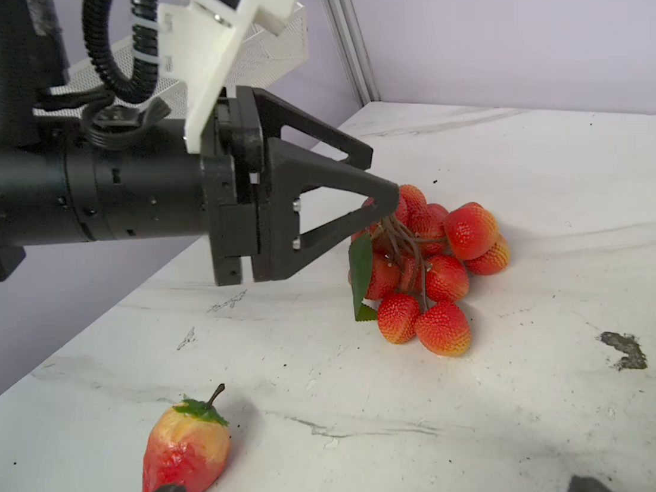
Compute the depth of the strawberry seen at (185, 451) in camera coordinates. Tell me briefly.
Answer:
Roughly 27.2 centimeters.
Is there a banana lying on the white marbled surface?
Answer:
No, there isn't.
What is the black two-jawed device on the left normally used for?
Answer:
Gripping and picking things up
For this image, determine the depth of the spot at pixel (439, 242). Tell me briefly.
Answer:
Maybe 30.4 centimeters.
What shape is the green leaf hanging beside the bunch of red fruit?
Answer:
Long, narrow and pointed
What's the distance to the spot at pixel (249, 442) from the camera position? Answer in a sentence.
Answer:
The depth is 31.0 centimeters.
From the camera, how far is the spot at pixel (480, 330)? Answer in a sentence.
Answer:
The camera is 29.3 centimeters from the spot at pixel (480, 330).
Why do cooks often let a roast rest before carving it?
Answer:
Resting helps the meat hold on to its juices when it is sliced.
